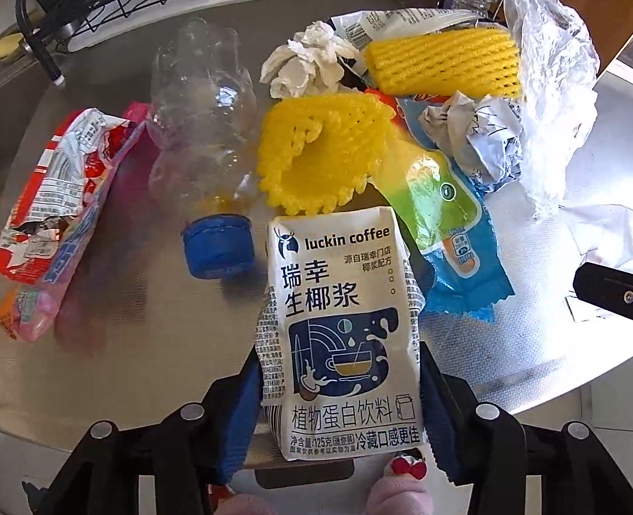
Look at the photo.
<question>Estimate the camera's range to the point at (516,401).
A: 139 centimetres
B: 30 centimetres
C: 14 centimetres
D: 64 centimetres</question>
<answer>C</answer>
<question>Looking at this photo, what's the depth of the point at (464,170)?
A: 11 centimetres
B: 15 centimetres</question>
<answer>B</answer>
<question>So how far away from us is the point at (467,350) in this picture?
A: 62 centimetres
B: 15 centimetres
C: 30 centimetres</question>
<answer>B</answer>
<question>Need to know if the point at (431,30) is further from the camera than the point at (246,55).
A: Yes
B: No</question>
<answer>B</answer>
<question>distance camera the point at (149,24)
A: 23 centimetres
B: 15 centimetres</question>
<answer>A</answer>
<question>Give me the range from the camera to the point at (252,507).
A: 44 centimetres
B: 95 centimetres
C: 64 centimetres
D: 139 centimetres</question>
<answer>C</answer>
<question>how far is it the point at (246,55) to the point at (464,170)
A: 12 centimetres
B: 5 centimetres
C: 8 centimetres
D: 18 centimetres</question>
<answer>D</answer>
